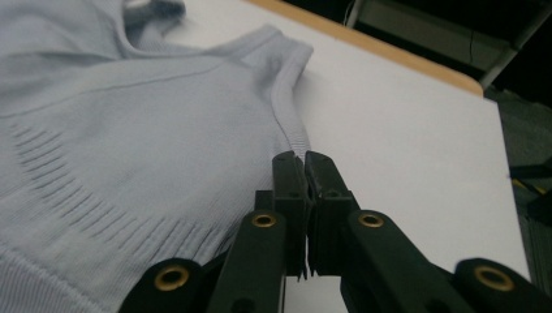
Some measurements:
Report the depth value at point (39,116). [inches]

6.8

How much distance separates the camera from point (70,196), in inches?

5.6

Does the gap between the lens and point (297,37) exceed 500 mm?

no

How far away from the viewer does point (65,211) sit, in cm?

13.2

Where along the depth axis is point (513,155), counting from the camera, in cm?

140.5

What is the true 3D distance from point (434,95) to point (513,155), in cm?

150.0

